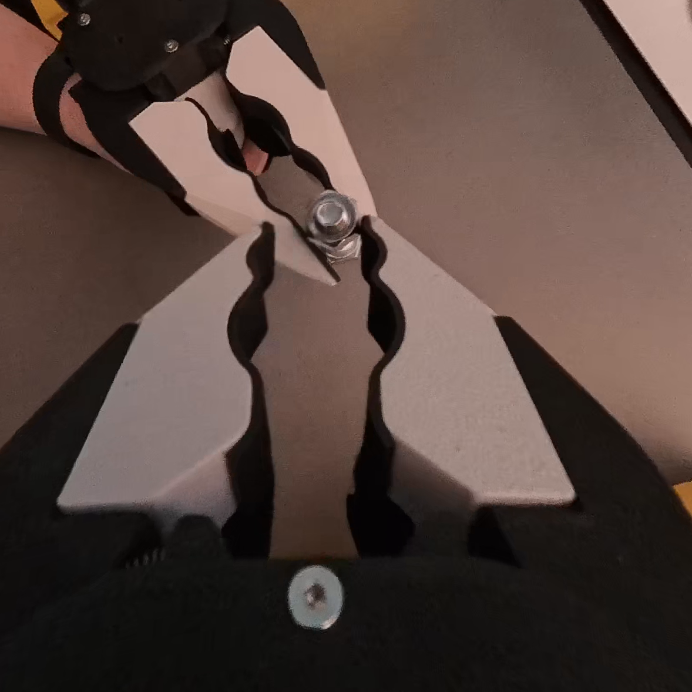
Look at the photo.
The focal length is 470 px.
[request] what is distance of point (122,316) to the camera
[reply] From the look of it, point (122,316) is 31.1 cm from the camera.
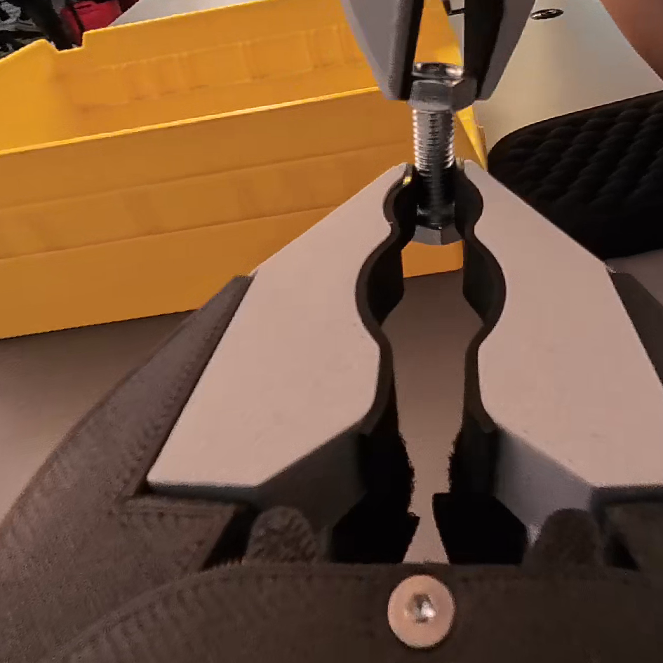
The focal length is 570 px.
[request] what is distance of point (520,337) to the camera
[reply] From the look of it, point (520,337) is 8.1 cm from the camera.
